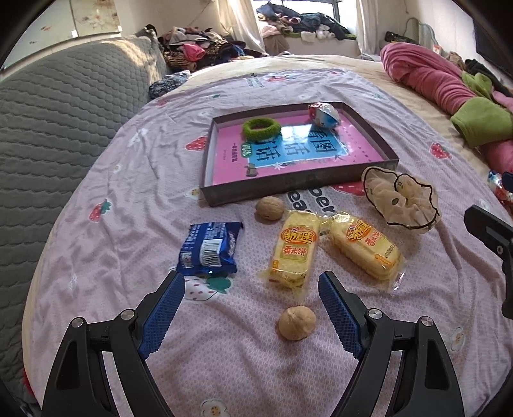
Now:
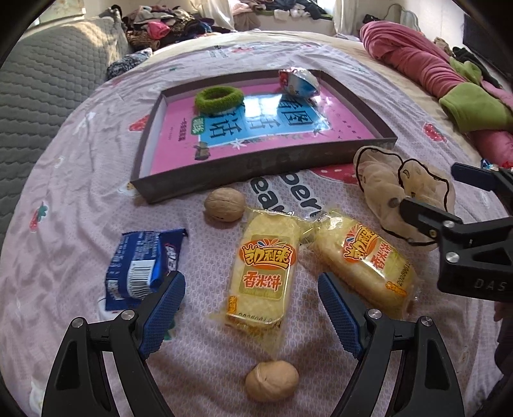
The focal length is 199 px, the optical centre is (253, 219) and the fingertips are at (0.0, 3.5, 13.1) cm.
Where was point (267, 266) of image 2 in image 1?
[298, 242]
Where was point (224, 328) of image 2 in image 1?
[267, 286]
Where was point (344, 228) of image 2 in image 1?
[349, 221]
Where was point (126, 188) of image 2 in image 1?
[191, 194]
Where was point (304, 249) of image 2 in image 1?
[323, 238]
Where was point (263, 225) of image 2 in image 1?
[296, 219]
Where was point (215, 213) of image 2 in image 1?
[263, 212]
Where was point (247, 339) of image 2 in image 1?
[282, 292]
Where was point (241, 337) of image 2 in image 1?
[278, 291]
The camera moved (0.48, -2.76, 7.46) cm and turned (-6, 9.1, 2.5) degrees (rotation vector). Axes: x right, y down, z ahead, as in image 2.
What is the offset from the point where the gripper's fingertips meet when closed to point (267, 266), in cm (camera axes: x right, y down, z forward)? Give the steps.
Match in image 1: (298, 242)
Lens distortion: small
Without the rotation = (298, 242) rotated by (6, -9.1, -2.5) degrees = (266, 219)
Parallax in y = 219 − 266 = -47 px
Pixels from centre = 219 − 219 = 0 px
Depth = (focal length × move down − pixels from centre × move ahead) / parallax = (199 × (-2.76) − 0 × 7.46) / (-47) = (-549.24 − 0) / (-47) = -549.24 / (-47) = 11.7 cm
Right of the camera = (x − centre x) × depth / focal length = (267 − 253) × 11.7 / 199 = 0.8 cm
Down from the camera = (y − centre y) × depth / focal length = (266 − 219) × 11.7 / 199 = 2.8 cm
From the fingertips = (right, down, depth) − fingertips = (0.8, 2.8, 11.7) − (0.0, 3.5, 13.1) = (0.8, -0.7, -1.4) cm
Between the fingers? maybe
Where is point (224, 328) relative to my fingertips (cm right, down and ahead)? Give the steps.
Match in image 1: (267, 286)
Lens distortion: too large to triangulate
Estimated depth ≈ 11.7 cm
Right of the camera ≈ -1.9 cm
Down from the camera ≈ 7.2 cm
From the fingertips = (right, down, depth) − fingertips = (-1.9, 7.2, 11.7) − (0.0, 3.5, 13.1) = (-1.9, 3.7, -1.4) cm
Between the fingers? no
